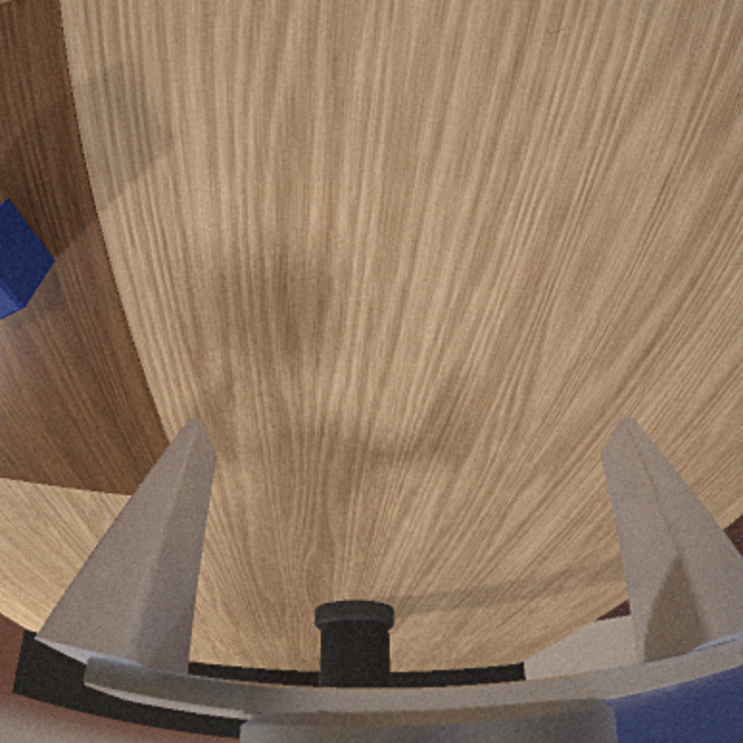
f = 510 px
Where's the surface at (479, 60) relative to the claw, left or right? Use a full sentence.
Relative to the end effector, the surface at (479, 60) falls on the right.
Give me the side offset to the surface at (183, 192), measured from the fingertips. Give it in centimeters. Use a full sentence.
With respect to the gripper tips, the lateral displacement of the surface at (183, 192) is 7.9 cm left.
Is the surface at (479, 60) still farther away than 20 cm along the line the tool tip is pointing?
nope
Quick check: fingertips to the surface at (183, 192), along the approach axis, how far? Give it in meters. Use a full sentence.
The approach-axis offset between the TCP and the surface at (183, 192) is 0.088 m.
